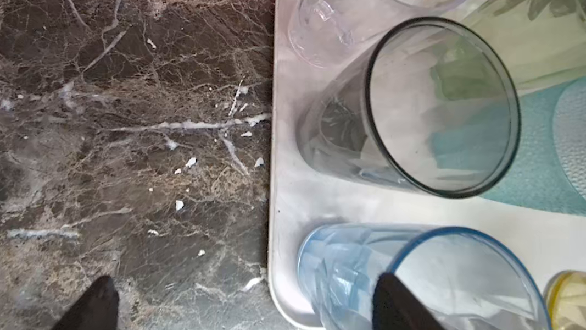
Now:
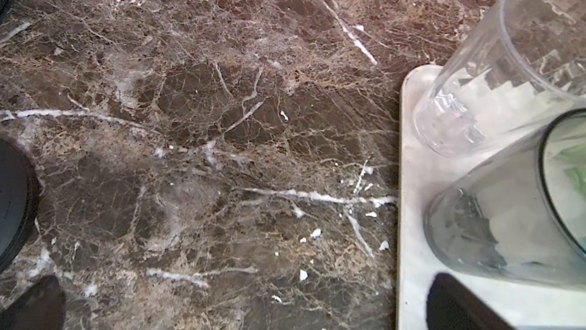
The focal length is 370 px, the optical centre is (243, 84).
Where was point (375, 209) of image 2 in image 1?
[250, 129]
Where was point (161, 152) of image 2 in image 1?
[8, 103]
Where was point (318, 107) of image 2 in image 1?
[189, 30]
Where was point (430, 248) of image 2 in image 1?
[302, 158]
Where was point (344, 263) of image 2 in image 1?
[220, 185]
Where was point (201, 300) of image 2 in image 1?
[73, 249]
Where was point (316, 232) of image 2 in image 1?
[191, 161]
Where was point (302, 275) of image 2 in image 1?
[179, 205]
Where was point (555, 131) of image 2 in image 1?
[387, 46]
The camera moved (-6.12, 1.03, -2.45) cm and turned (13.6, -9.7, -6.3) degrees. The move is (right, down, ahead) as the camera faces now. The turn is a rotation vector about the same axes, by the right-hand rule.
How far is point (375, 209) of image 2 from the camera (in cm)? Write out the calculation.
Same point in image 1: (250, 129)
Lens distortion: small, but non-square pixels can throw off triangulation
Depth by eye ≈ 30.9 cm
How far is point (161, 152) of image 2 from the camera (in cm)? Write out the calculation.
Same point in image 1: (8, 103)
Lens distortion: small
Corrected for the turn = (8, 103) rotated by (-13.6, 9.7, 6.3) degrees = (77, 166)
Disparity in x = 77 - 161 = -84 px
Pixels from centre = 77 - 243 = -166 px
Depth = (focal length · move right - pixels from centre · move ahead) / disparity = (370 · (-6.12) - (-166) · (-2.45)) / (-84) = (-2264.4 - 406.7) / (-84) = -2671.1 / (-84) = 31.8 cm
